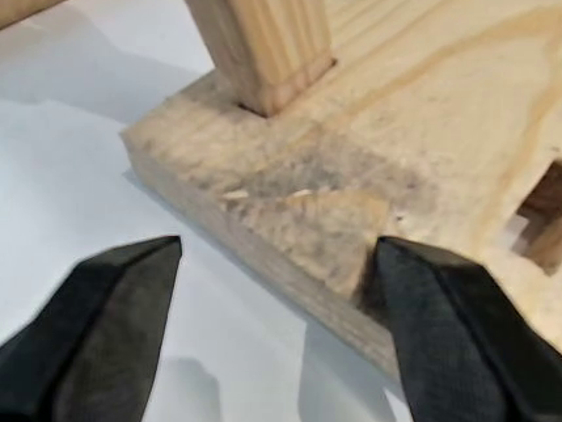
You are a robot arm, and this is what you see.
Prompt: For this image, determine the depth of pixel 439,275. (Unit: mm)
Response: 70 millimeters

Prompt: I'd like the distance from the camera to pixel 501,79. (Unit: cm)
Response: 13.5 centimeters

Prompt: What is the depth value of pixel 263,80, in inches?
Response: 4.9 inches

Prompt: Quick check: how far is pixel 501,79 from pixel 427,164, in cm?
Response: 4.5 centimeters

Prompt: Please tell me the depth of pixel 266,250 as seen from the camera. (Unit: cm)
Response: 11.1 centimeters

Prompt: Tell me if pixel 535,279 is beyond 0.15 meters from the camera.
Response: no

